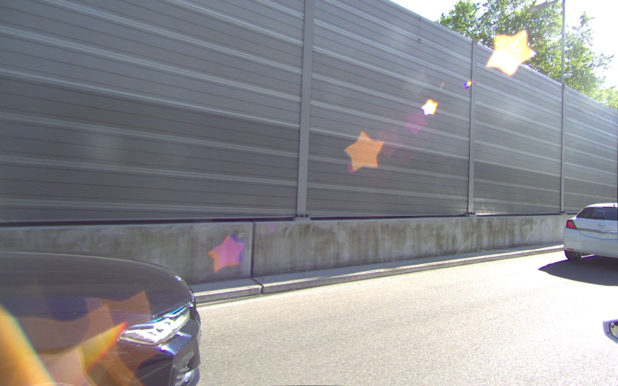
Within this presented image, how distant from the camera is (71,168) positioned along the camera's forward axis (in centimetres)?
413

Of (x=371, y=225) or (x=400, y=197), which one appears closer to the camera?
(x=371, y=225)

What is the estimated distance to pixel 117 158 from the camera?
4378 mm

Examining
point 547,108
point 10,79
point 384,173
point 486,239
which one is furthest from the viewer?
point 547,108

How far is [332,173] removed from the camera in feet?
20.3

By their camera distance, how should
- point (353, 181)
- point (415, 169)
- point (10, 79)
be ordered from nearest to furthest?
1. point (10, 79)
2. point (353, 181)
3. point (415, 169)

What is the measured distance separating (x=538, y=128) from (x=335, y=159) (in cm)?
797

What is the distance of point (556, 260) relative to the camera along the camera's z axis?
7460 millimetres

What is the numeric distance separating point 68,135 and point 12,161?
65 cm

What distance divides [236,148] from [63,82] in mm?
2369

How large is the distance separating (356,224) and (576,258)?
5.96 metres

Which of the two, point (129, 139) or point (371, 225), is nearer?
point (129, 139)

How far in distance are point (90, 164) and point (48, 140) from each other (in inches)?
20.1

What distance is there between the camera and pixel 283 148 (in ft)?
18.6

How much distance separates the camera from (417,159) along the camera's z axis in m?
7.37

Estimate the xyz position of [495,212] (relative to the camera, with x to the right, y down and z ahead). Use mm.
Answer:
(5271, 470, 9086)

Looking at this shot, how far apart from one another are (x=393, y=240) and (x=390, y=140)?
82.2 inches

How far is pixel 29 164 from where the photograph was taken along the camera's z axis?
3897 mm

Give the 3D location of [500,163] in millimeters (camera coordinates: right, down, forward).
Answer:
(5411, -882, 9086)

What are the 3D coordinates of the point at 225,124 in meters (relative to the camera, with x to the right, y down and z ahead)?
(-1.38, -1.10, 5.11)

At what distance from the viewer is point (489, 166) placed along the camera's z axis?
345 inches

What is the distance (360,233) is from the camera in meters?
6.26

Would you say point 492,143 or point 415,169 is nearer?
point 415,169
